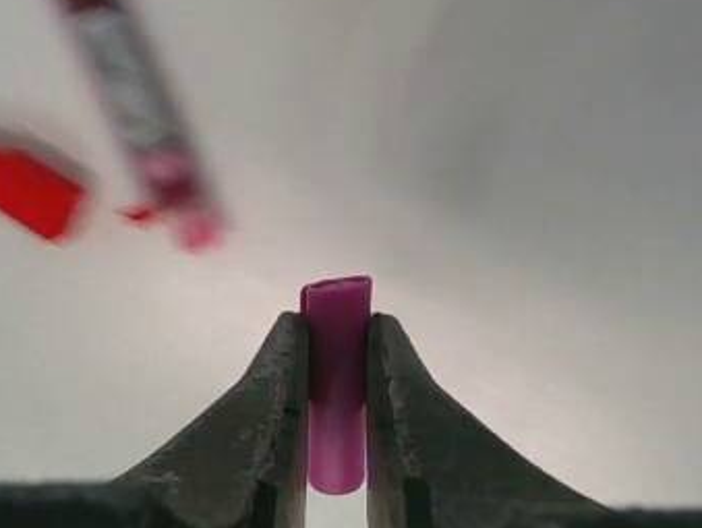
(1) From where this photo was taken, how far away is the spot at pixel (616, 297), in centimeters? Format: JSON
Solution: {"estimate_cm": 18.4}
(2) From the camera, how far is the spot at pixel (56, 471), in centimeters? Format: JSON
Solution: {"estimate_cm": 22.8}
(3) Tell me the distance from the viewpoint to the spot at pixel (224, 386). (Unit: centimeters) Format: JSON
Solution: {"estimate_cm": 21.0}
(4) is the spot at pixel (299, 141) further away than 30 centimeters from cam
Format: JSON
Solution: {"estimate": false}
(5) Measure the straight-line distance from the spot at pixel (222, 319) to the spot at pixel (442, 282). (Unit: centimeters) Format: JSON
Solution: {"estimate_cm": 5.6}
